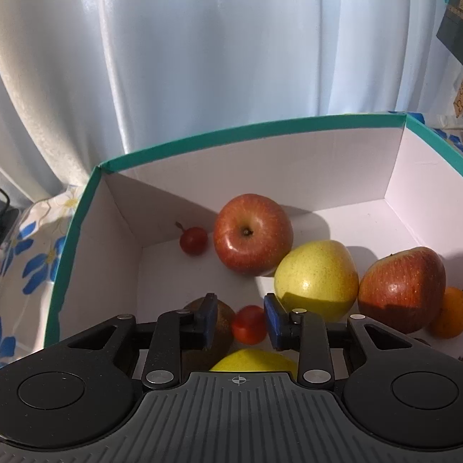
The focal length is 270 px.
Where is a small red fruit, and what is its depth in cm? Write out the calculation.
Position in the image: (193, 240)
Endpoints: (179, 238), (208, 244)
Size in pixels = sqrt((208 - 179)^2 + (244 - 238)^2) = 30 px
Actual size: about 2.7 cm
Distance from the camera = focal length * actual size / size in pixels = 270 * 2.7 / 30 = 24.3 cm
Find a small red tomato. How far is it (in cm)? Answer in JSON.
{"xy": [249, 324], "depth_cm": 16.1}
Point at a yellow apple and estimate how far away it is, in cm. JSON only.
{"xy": [316, 280], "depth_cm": 16.3}
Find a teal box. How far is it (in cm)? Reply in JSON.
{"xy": [237, 130], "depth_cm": 19.4}
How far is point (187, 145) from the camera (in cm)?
19.5
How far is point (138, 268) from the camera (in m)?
0.249
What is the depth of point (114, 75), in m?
0.255
